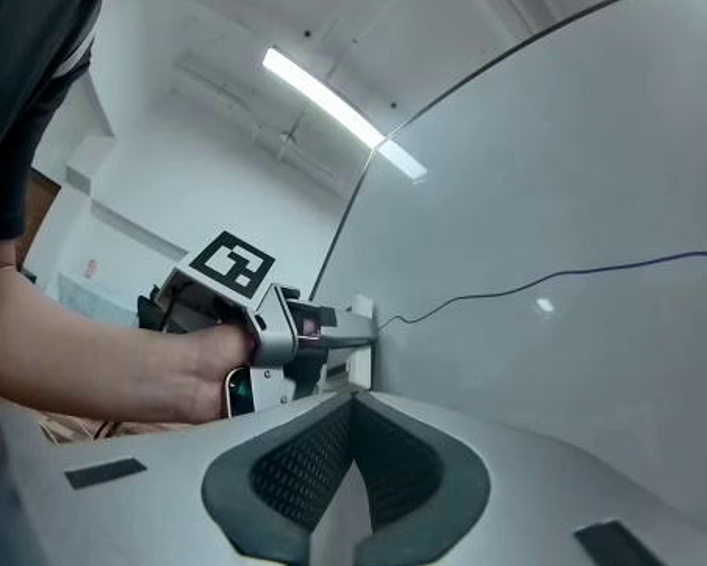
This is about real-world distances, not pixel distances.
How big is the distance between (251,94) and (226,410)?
321.9 cm

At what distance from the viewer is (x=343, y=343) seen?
8.28 inches

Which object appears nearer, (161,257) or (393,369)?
(393,369)

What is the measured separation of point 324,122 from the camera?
2.40m

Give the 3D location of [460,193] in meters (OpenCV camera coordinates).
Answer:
(0.121, -0.101, 0.239)

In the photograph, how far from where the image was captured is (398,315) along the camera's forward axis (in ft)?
0.81

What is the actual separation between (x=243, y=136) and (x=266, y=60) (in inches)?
57.97

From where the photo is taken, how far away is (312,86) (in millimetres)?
1492

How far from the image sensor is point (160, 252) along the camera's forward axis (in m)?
2.16

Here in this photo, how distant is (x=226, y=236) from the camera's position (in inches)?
7.18

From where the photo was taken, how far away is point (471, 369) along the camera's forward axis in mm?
151

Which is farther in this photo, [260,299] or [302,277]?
[302,277]

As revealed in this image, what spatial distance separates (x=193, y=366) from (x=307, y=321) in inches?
3.71

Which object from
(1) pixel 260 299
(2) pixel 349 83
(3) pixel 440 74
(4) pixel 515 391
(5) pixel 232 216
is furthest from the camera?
(5) pixel 232 216

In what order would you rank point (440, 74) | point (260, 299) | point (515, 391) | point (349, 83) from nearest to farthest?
point (515, 391), point (260, 299), point (440, 74), point (349, 83)

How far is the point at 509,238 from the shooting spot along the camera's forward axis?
0.17 m

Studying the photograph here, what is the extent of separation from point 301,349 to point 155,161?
10.509 feet

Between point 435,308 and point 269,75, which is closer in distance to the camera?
point 435,308

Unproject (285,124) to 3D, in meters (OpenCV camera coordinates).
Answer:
(-0.844, -1.906, 2.446)

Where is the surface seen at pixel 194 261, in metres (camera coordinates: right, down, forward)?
(-0.112, -0.014, 0.148)

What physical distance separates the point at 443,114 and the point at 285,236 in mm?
2761

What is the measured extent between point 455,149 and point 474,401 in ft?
1.01

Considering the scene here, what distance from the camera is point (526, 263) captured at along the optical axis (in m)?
0.15
